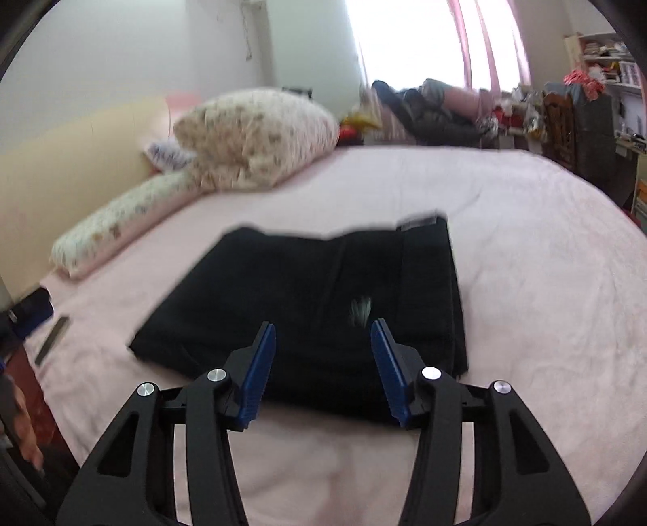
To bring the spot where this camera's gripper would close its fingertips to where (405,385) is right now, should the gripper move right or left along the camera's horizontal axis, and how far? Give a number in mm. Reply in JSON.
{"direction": "right", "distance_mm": 25}

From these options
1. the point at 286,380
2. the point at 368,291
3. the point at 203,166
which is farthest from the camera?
the point at 203,166

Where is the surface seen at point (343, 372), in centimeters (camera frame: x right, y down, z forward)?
(1.4, 7.7, 16.6)

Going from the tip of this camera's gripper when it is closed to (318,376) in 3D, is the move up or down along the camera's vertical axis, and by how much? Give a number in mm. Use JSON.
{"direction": "down", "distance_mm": 45}

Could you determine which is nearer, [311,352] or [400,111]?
[311,352]

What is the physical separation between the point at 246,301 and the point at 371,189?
19.25 inches

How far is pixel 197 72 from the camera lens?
126.2 centimetres

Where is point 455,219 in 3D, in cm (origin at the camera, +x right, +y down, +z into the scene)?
(24.7, -8.4, 42.0)

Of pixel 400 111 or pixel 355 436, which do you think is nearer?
pixel 355 436

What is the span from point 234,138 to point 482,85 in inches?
89.87

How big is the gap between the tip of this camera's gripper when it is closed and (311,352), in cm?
6.6

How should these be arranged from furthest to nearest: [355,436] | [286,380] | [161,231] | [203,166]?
[203,166], [161,231], [286,380], [355,436]

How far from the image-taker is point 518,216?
389mm

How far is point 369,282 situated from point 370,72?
8.036 ft

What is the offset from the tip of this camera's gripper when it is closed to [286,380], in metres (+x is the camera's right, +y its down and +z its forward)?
(-0.030, 0.052, 0.045)

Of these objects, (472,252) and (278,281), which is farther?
(472,252)

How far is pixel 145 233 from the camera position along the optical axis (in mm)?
633

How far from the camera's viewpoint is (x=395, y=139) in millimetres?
2079

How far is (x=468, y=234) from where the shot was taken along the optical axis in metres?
0.369

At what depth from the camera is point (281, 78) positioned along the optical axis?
2.055 metres

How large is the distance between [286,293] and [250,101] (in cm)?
79.1

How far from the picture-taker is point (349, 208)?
53.0cm

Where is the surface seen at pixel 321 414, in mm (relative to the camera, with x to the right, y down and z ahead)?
(-2, 116, 167)

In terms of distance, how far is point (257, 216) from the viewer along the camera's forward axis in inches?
22.63

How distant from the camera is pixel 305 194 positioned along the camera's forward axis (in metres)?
0.663

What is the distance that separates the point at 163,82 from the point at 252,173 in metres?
1.211

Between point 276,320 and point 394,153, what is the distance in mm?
995
